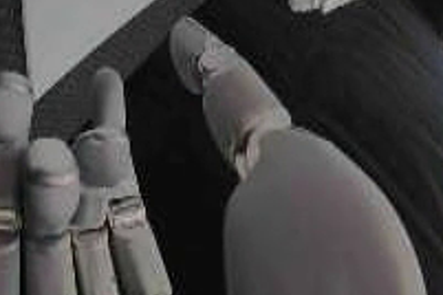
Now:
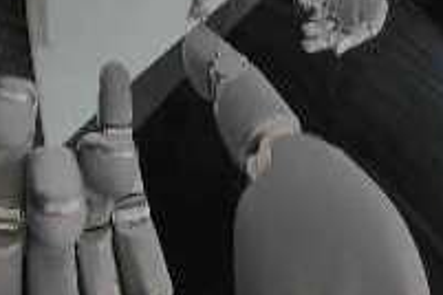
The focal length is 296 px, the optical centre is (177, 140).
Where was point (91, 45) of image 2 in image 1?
out of view
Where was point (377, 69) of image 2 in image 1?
[355, 41]
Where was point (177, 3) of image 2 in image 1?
out of view
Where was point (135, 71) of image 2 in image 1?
[122, 20]
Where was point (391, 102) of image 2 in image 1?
[368, 73]
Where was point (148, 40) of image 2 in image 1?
out of view
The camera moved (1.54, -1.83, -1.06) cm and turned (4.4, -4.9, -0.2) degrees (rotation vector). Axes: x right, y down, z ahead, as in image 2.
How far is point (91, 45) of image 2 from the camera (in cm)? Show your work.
Match in image 1: out of view, so can't triangulate
Depth ≈ 22.9 cm
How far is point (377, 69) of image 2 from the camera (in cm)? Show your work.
Match in image 1: (355, 41)
Lens distortion: too large to triangulate
Depth ≈ 139.0 cm
